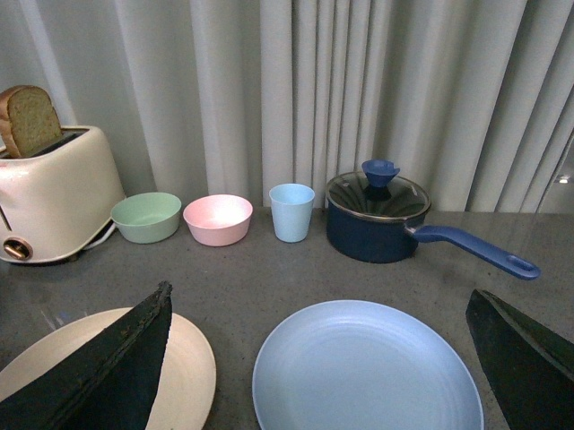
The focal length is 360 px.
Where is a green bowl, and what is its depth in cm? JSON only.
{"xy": [150, 226], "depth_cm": 58.9}
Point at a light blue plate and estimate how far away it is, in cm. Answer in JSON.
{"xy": [347, 365], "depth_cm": 39.8}
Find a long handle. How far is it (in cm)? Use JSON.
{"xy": [523, 269], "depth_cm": 41.5}
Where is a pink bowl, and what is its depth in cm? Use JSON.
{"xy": [218, 219], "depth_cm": 66.4}
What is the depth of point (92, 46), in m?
0.603
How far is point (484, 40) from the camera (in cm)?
57.9
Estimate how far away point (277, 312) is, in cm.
47.7
